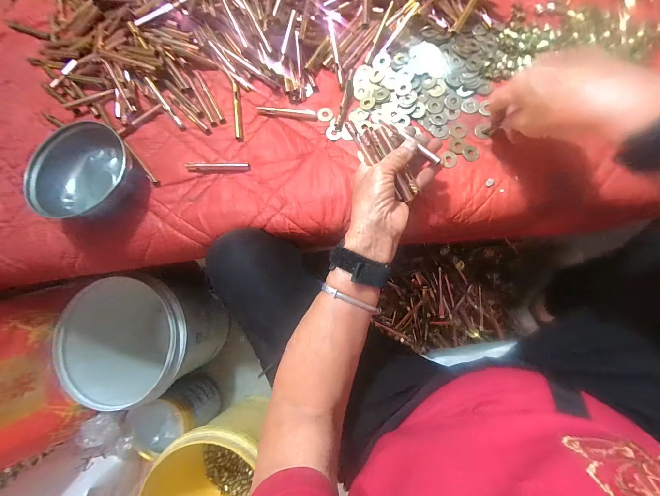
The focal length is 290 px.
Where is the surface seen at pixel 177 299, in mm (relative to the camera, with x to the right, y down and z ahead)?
(-320, 107, 599)

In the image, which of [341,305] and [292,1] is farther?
[292,1]

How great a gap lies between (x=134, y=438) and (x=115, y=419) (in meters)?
0.093

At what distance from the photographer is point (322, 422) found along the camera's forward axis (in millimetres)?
269

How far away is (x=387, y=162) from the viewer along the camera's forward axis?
0.979ft

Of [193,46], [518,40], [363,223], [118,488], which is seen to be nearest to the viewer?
[363,223]

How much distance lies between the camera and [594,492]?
0.183m

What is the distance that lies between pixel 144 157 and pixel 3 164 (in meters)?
0.235

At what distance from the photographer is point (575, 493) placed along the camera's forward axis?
7.28 inches

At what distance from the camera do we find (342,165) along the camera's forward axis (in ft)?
1.271

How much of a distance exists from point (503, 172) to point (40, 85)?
712mm

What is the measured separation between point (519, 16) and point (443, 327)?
1.781 feet

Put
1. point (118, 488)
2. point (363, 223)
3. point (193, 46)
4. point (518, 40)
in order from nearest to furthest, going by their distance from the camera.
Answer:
point (363, 223), point (518, 40), point (193, 46), point (118, 488)

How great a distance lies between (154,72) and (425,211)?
0.438 metres

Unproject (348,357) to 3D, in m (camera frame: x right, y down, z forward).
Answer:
(0.019, 0.114, 0.297)

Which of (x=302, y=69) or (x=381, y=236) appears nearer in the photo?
(x=381, y=236)

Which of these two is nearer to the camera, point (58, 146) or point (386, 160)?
point (386, 160)

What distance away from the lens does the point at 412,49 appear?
0.389 meters

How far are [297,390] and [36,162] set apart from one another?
45.3 centimetres

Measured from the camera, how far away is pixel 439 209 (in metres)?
0.366

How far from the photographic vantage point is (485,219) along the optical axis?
0.367 metres

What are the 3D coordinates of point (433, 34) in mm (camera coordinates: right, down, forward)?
(138, -286, 381)

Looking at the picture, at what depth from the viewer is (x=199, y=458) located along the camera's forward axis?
72.6 centimetres
